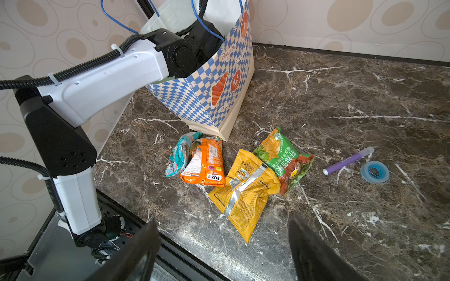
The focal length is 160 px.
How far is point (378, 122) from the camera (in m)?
0.43
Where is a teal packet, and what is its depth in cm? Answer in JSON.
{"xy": [181, 153], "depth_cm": 41.6}
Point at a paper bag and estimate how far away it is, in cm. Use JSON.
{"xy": [207, 92], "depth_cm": 34.3}
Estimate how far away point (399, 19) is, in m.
0.42
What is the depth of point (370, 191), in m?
0.38
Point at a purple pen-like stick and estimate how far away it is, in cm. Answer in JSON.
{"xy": [348, 160], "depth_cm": 40.6}
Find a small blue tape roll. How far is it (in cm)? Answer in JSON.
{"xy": [375, 171], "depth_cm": 38.4}
